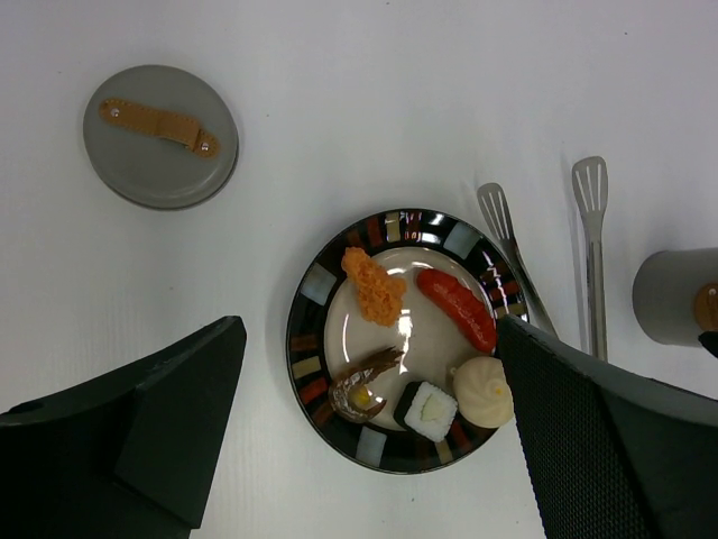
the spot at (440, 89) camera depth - 16 inches.
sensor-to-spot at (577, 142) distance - 18 inches.
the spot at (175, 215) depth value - 14 inches.
